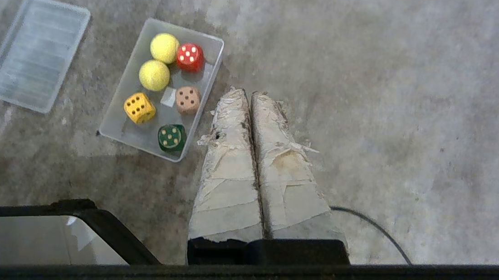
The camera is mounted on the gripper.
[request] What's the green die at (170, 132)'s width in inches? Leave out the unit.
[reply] 2.2
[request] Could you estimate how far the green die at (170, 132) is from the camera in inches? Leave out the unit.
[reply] 23.5
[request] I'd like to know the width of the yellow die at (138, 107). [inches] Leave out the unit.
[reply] 2.1
